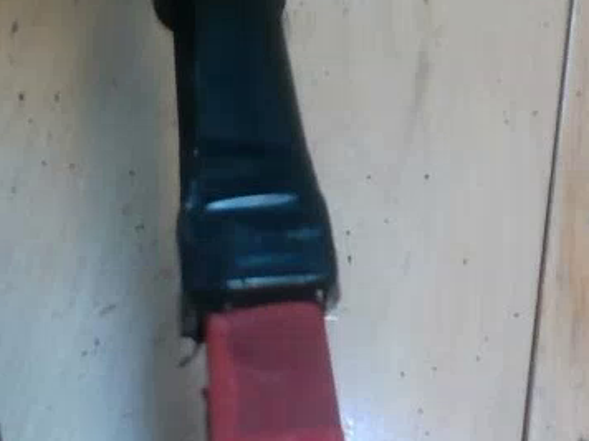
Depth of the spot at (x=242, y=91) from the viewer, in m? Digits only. 0.179
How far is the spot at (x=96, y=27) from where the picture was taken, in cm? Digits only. 32.2
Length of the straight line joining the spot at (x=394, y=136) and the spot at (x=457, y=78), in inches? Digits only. 1.2
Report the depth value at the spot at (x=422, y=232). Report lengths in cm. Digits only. 30.7
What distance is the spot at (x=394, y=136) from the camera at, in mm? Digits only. 319
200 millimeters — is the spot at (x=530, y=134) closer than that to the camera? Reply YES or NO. NO
